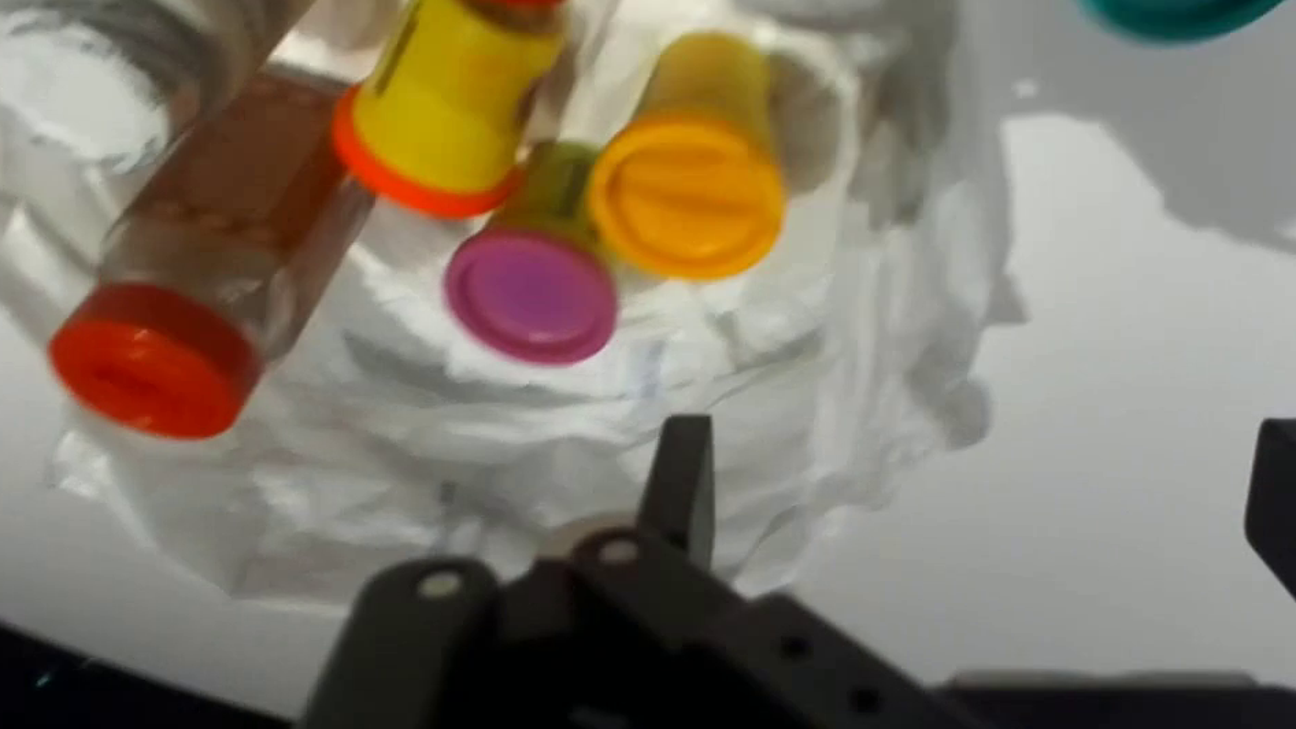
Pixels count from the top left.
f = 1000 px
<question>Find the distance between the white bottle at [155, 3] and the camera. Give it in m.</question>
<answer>0.218 m</answer>
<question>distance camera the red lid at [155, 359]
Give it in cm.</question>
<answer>24.3 cm</answer>
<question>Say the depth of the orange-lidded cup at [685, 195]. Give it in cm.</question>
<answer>26.2 cm</answer>
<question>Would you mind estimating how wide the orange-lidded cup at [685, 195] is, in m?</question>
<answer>0.047 m</answer>
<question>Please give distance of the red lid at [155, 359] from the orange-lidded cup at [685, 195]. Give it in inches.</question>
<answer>5.3 in</answer>
